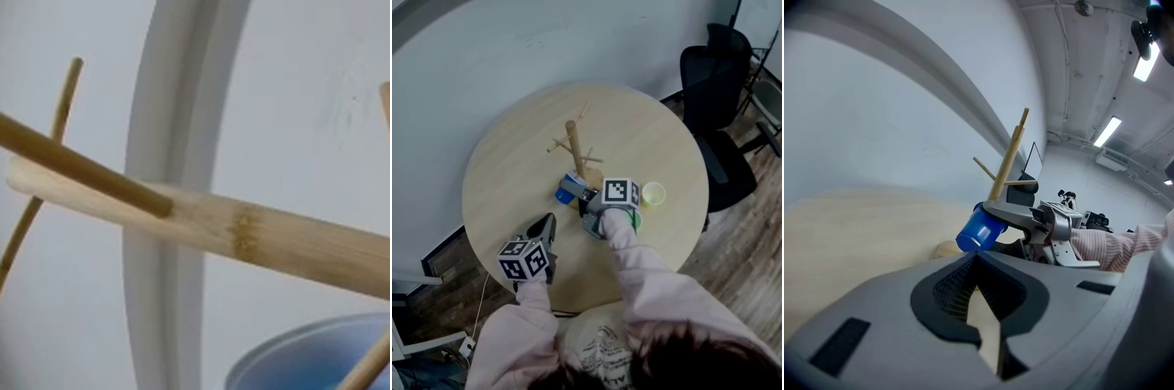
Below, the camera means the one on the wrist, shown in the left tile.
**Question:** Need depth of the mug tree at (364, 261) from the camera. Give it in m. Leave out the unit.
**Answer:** 0.071

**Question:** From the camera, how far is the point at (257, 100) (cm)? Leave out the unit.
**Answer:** 72.3

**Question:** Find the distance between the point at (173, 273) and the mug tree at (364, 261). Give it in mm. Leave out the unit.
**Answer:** 893

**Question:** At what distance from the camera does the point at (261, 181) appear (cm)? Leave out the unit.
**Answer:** 72.9

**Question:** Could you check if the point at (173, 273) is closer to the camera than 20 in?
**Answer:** No

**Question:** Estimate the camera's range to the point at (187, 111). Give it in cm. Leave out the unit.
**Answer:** 84.7

